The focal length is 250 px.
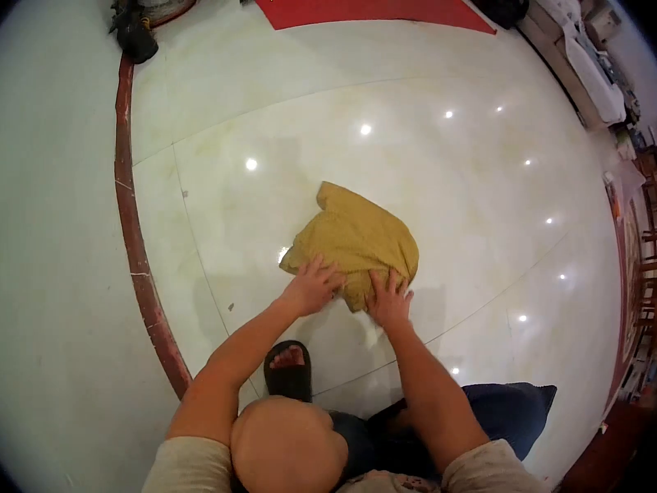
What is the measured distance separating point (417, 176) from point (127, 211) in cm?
81.8

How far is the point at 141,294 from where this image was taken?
0.47 metres

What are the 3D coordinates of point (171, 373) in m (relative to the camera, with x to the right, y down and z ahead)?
(-0.382, 0.314, 0.472)

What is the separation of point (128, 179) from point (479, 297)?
1093 millimetres

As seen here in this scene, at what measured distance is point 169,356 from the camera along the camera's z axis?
49.2 cm

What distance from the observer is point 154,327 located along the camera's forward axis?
0.48m

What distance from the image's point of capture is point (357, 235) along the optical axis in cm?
61.6

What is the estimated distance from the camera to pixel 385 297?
21.38 inches

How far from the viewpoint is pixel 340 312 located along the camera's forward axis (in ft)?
1.99

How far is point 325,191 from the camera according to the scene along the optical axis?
60.9 cm

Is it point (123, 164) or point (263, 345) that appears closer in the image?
point (263, 345)

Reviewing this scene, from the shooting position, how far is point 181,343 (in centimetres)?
54.2

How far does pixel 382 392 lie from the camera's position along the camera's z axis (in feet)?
1.93

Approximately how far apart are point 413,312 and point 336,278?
241mm

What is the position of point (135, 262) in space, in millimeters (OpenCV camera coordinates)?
(-477, 41, 489)

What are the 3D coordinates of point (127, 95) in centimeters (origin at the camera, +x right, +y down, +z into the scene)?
(-68.9, -52.3, 53.8)

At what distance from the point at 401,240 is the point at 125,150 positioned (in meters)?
0.85

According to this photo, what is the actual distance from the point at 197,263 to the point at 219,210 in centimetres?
14.5

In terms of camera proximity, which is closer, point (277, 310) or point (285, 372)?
point (277, 310)

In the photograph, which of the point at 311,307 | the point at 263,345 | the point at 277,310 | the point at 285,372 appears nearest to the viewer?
the point at 263,345

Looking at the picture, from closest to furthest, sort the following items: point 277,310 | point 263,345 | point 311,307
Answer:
point 263,345 < point 277,310 < point 311,307

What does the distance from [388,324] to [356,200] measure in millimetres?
317
